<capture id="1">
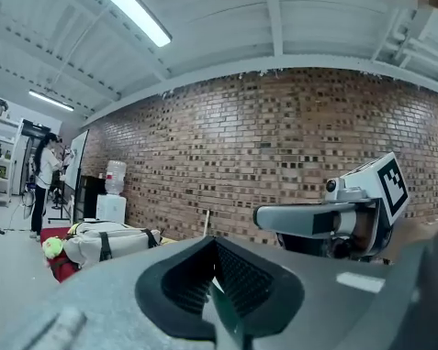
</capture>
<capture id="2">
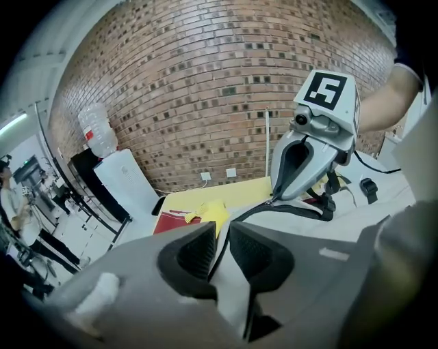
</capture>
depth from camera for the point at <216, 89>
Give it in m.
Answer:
0.58 meters
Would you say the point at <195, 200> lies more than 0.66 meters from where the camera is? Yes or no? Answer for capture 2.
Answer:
no
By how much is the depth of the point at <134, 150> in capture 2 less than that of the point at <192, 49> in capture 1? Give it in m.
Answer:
0.64 meters
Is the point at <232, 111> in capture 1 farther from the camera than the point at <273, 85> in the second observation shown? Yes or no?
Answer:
yes
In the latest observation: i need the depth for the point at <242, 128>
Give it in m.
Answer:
0.73 meters
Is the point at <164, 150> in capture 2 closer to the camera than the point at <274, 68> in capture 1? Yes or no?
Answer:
yes
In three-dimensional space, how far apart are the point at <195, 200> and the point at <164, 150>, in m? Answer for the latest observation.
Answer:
0.77 meters
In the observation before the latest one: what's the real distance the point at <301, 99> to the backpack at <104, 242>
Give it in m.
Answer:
1.71 meters
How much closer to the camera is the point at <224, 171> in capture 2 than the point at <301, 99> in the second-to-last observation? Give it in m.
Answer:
0.18 meters
